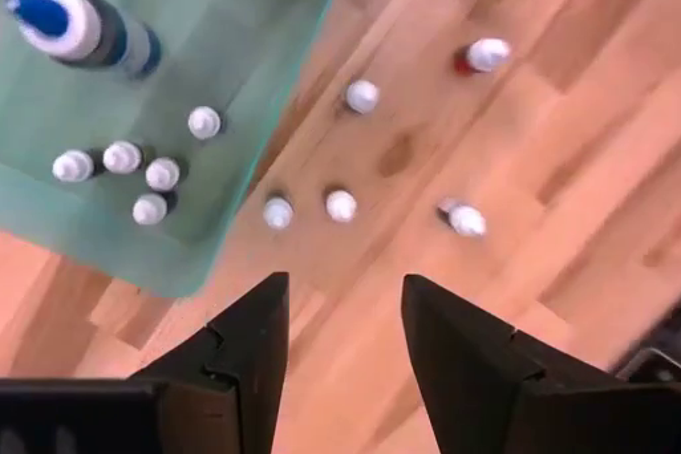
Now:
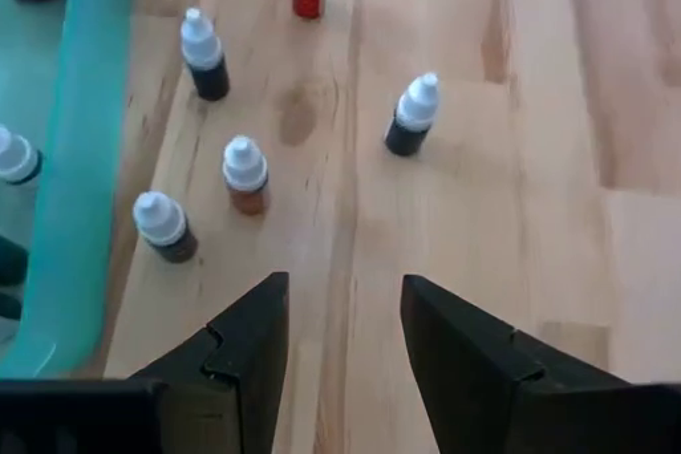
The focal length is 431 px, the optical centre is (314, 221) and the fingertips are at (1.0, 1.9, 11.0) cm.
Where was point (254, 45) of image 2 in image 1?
[403, 77]
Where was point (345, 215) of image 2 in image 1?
[382, 241]
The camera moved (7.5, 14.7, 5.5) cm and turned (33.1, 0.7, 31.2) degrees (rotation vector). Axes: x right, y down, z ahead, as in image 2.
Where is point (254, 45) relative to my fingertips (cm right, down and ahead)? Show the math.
Match in image 1: (403, 77)
Lens distortion: small
With the camera's turn undone = (403, 77) rotated by (-33.1, -0.7, -31.2) degrees = (376, 298)
Disparity in y = 298 - 45 = 253 px
Pixels from centre = 298 - 221 = 77 px
Depth = (focal length · move down - pixels from centre · move ahead) / disparity = (431 · 14.7 - 77 · 5.5) / 253 = (6335.7 - 423.5) / 253 = 5912.2 / 253 = 23.4 cm
Right of the camera = (x - centre x) · depth / focal length = (254 - 314) · 23.4 / 431 = -3.3 cm
Down from the camera = (y - centre y) · depth / focal length = (45 - 221) · 23.4 / 431 = -9.6 cm
From the fingertips = (right, down, depth) - fingertips = (-3.3, -9.6, 23.4) - (1.0, 1.9, 11.0) = (-4.3, -11.5, 12.4) cm
Would closing now pinch that exact spot? no
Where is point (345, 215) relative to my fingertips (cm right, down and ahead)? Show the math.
Match in image 1: (382, 241)
Lens distortion: small
With the camera's turn undone = (382, 241) rotated by (-33.1, -0.7, -31.2) degrees = (466, 465)
Disparity in y = 465 - 215 = 250 px
Pixels from centre = 465 - 221 = 244 px
Depth = (focal length · move down - pixels from centre · move ahead) / disparity = (431 · 14.7 - 244 · 5.5) / 250 = (6335.7 - 1342) / 250 = 4993.7 / 250 = 20.0 cm
Right of the camera = (x - centre x) · depth / focal length = (345 - 314) · 20.0 / 431 = 1.4 cm
Down from the camera = (y - centre y) · depth / focal length = (215 - 221) · 20.0 / 431 = -0.3 cm
From the fingertips = (right, down, depth) - fingertips = (1.4, -0.3, 20.0) - (1.0, 1.9, 11.0) = (0.4, -2.2, 9.0) cm
Would closing now pinch that exact spot? no
